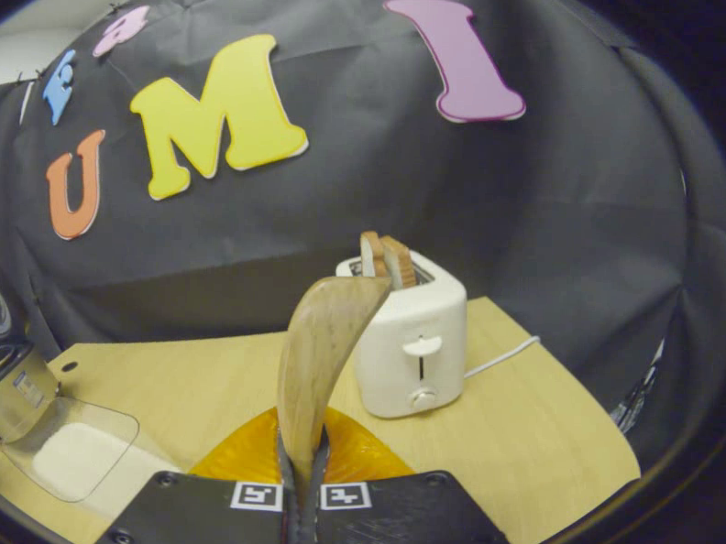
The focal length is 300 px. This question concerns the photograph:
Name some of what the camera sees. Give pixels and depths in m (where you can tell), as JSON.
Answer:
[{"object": "pale wooden spoon", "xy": [316, 362], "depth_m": 0.088}, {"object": "clear container", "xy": [72, 449]}]

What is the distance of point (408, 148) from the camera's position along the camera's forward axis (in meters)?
0.445

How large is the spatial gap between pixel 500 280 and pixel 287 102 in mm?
524

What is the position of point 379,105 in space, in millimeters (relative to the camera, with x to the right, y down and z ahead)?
(42, -303, 421)

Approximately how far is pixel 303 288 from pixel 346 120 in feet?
1.140

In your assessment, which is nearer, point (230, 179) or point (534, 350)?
point (534, 350)

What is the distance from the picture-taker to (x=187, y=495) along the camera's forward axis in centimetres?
4.8

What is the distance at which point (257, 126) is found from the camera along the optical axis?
451 mm

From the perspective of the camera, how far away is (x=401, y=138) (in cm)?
43.9

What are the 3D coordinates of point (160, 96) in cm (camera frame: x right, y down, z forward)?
(-39.7, -45.4, 43.7)

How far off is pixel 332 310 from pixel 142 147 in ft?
2.272

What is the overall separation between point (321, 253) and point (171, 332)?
1.460 feet

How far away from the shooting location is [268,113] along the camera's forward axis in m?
0.441

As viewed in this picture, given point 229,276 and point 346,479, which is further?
point 229,276

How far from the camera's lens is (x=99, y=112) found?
0.457 metres

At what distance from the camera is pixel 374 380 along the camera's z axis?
28.5cm

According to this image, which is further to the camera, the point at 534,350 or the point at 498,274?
the point at 498,274

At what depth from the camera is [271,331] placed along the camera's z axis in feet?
1.941
